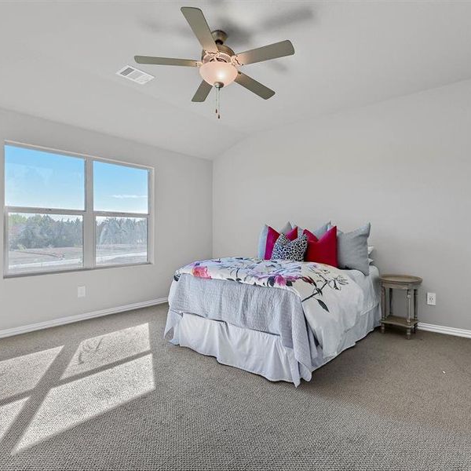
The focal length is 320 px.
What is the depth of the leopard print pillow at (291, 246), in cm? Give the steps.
Endpoints: (272, 248), (307, 248)
Actual size ≈ 35.7 cm
Size in pixels = 307 − 272 = 35 px
Depth = focal length × actual size / size in pixels = 320 × 35.7 / 35 = 326.4 cm
